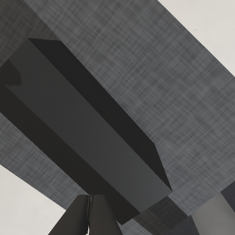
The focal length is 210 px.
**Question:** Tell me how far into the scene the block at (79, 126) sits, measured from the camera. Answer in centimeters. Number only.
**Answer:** 14.5

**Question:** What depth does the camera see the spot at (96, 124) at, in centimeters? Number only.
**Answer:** 14.4

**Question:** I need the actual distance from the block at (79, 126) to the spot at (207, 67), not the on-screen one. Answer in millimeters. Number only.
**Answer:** 147

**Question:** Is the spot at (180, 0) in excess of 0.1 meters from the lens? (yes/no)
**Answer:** yes

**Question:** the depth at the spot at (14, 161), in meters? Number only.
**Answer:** 0.247

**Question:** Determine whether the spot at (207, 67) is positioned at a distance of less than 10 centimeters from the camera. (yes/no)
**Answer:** no

